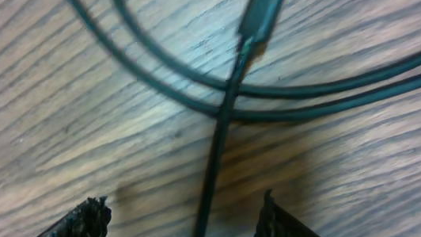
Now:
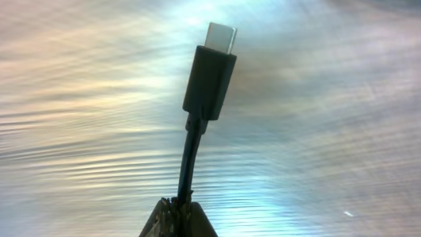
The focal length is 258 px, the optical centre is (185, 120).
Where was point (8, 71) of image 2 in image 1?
out of view
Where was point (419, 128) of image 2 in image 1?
out of view
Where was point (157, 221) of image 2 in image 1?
on the gripper
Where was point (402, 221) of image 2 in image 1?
out of view
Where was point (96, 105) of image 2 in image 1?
out of view
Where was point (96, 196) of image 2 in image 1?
out of view
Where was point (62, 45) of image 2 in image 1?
out of view
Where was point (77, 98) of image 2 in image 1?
out of view
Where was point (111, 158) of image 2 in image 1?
out of view
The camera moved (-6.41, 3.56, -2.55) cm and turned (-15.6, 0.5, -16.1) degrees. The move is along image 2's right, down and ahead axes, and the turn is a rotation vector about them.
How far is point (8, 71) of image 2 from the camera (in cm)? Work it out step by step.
In image 1: out of view, so can't triangulate
Estimated depth ≈ 17.9 cm
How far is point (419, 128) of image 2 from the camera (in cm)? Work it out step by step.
In image 1: out of view, so can't triangulate
Estimated depth ≈ 14.0 cm
